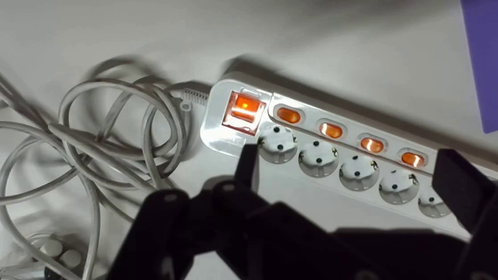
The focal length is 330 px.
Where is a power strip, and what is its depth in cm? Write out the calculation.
Location: (326, 145)
Endpoints: (330, 189), (357, 114)
Span in pixels = sqrt((357 - 330)^2 + (189 - 114)^2) = 80 px
Actual span ≈ 7.7 cm
Distance = focal length * actual span / span in pixels = 330 * 7.7 / 80 = 31.8 cm
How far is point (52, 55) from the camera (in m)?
0.328
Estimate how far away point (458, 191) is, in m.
0.139
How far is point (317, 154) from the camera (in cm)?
31.5
